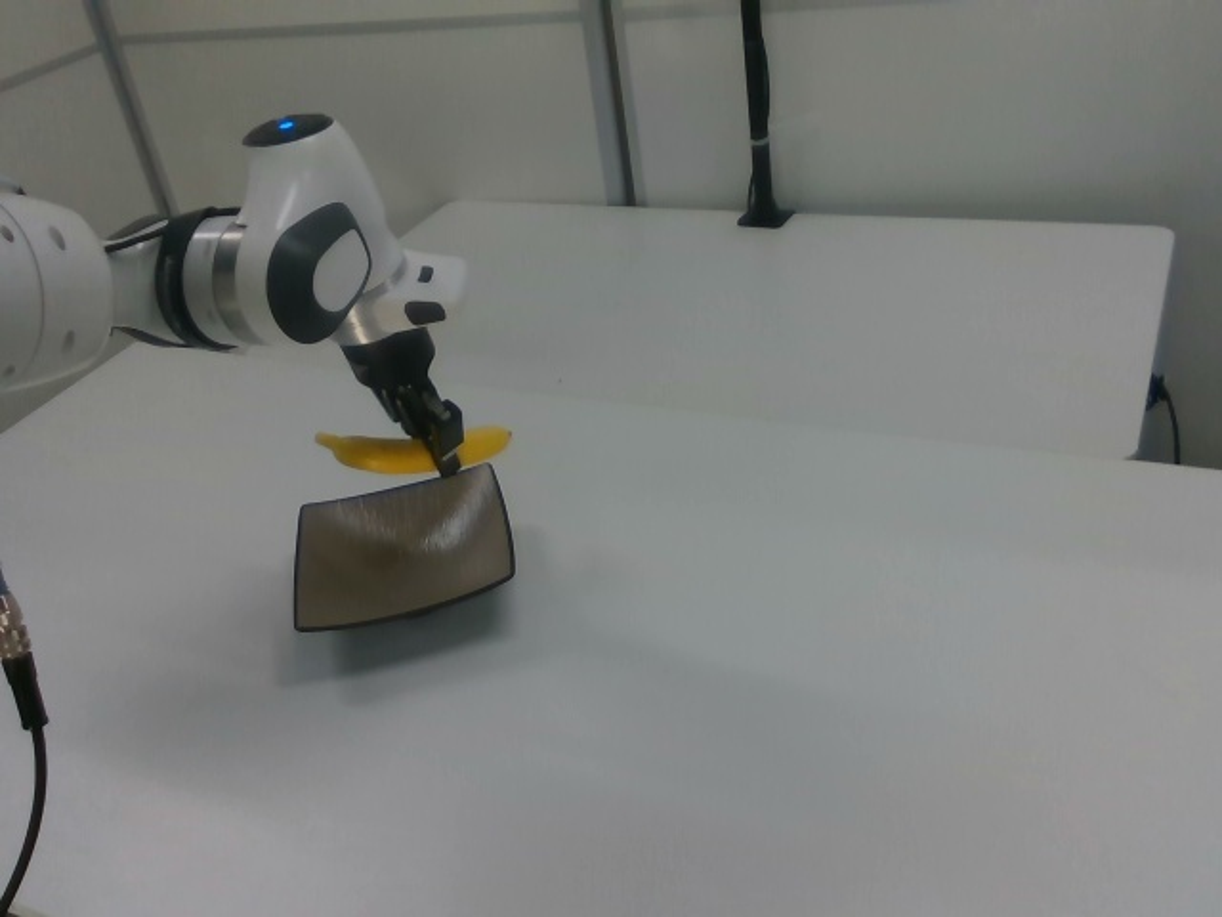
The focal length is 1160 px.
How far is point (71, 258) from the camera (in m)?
0.626
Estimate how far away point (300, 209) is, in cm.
84.1
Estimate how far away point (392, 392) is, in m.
1.051
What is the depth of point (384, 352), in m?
0.975
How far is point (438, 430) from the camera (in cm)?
101.0
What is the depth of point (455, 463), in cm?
108.8
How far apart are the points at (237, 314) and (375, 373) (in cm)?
17.4
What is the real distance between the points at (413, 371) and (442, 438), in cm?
6.6
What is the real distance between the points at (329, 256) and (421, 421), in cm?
24.5
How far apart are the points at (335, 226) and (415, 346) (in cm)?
16.3
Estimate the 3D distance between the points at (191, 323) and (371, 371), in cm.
17.2
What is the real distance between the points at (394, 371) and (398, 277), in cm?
8.6
